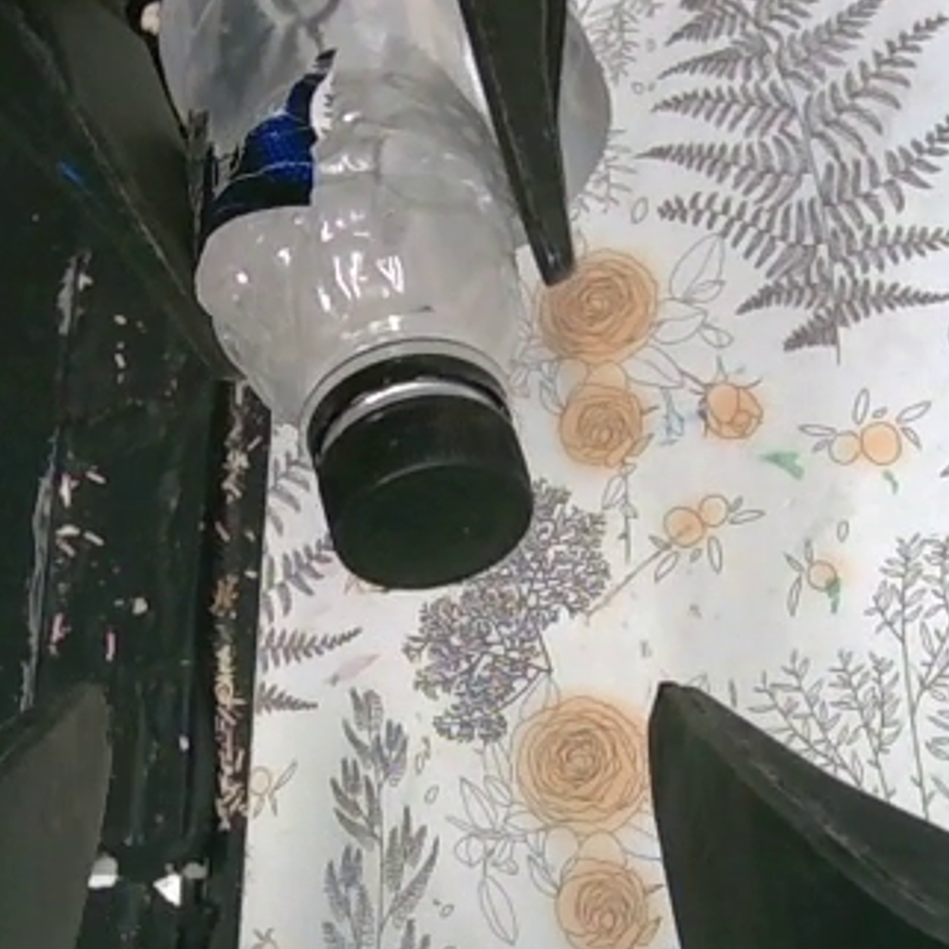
1. False or true: the black cap located at (425, 484) is not larger than the bottle located at (361, 225) in real life?
true
2. Which is more likely to get stuck when fed through a small hole, the bottle located at (361, 225) or the black cap located at (425, 484)?
the bottle
